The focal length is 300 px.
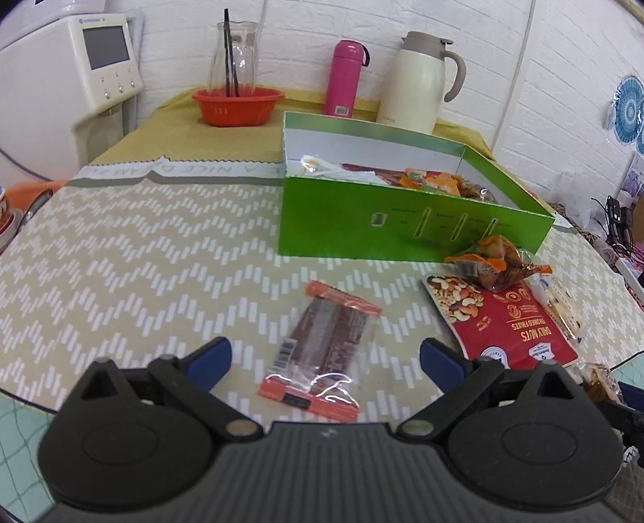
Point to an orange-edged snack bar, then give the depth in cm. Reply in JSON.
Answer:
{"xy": [322, 350], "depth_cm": 17.2}

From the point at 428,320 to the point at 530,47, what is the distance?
2.810 feet

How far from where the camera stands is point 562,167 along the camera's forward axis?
30.59 inches

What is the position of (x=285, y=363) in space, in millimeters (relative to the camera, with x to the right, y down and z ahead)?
(-26, 54, 161)

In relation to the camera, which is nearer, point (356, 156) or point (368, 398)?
point (368, 398)

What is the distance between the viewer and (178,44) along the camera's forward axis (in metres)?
0.47

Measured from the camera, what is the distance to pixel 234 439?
0.05m

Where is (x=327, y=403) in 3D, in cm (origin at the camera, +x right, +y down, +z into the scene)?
(-0.2, 7.3, 14.9)

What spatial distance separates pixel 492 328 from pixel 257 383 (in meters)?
0.17

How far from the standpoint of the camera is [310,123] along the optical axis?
0.35 meters

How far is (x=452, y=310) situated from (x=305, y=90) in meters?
0.60

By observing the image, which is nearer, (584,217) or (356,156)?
(356,156)

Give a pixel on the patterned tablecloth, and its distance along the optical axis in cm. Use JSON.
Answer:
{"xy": [141, 250], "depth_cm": 21.0}

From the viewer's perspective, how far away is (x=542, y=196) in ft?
2.80

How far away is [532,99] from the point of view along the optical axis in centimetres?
62.3

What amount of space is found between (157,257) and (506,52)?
88.7cm

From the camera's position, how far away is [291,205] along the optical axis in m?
0.20

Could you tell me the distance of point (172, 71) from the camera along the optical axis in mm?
509

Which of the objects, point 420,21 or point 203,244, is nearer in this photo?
point 203,244

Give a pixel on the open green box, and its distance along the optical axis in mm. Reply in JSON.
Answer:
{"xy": [403, 217], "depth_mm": 223}
